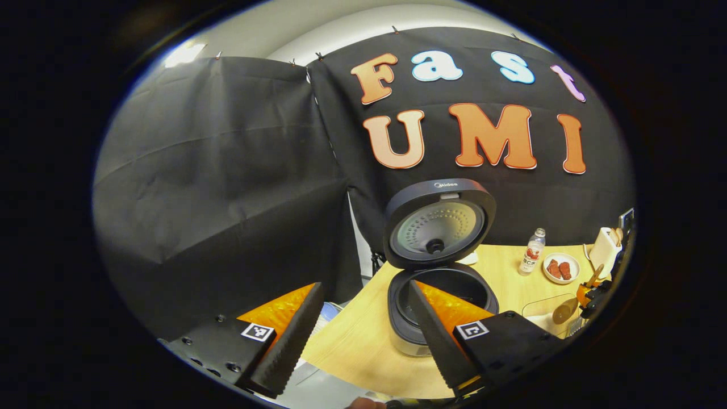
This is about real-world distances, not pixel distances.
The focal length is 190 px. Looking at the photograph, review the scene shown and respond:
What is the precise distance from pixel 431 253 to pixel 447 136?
62.3cm

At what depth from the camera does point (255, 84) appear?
63.9 centimetres

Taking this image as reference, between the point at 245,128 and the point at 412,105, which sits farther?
the point at 412,105

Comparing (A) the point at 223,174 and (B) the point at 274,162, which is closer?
(A) the point at 223,174

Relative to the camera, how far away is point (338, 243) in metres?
1.169

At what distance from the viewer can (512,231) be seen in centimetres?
63.8

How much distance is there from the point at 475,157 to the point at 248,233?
3.298ft

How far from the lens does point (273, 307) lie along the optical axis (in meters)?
0.092

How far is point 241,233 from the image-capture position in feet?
1.868

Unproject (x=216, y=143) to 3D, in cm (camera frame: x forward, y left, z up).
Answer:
(50.1, 57.8, 28.0)

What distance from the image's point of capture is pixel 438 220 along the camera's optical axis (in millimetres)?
334

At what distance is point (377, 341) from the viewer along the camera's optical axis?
35.8cm

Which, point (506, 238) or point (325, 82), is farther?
point (325, 82)

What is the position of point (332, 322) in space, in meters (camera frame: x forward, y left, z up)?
(0.446, 0.093, -0.408)

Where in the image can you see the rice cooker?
(437, 284)

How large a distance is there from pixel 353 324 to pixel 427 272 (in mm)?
282

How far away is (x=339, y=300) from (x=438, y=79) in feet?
5.861

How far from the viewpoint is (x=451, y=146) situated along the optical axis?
713 mm
